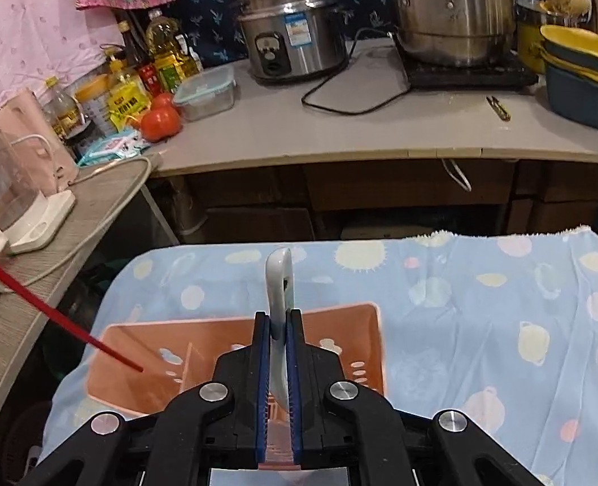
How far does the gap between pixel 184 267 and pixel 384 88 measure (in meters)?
0.527

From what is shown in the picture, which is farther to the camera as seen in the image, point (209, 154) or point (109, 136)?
point (109, 136)

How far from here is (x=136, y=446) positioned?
63 mm

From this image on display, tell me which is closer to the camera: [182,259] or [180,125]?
[182,259]

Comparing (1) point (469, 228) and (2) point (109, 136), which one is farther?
(1) point (469, 228)

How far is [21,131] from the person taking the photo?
491 millimetres

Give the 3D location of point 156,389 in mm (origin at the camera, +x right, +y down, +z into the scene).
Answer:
(-110, 115, 241)

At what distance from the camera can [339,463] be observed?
0.067 meters

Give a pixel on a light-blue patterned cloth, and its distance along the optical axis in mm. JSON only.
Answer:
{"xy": [531, 338], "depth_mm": 262}

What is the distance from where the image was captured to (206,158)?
0.605 m

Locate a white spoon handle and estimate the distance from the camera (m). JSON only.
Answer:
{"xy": [280, 287], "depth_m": 0.117}

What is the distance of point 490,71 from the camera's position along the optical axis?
1.804 feet

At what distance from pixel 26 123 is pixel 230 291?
0.530 m

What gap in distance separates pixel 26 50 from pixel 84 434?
1004mm

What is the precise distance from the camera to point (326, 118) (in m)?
0.608

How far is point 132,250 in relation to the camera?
0.739m

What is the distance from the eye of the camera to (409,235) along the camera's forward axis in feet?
3.165

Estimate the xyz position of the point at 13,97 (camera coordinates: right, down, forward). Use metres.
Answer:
(-0.534, -0.274, 0.451)

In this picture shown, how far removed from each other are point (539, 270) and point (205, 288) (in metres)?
0.384
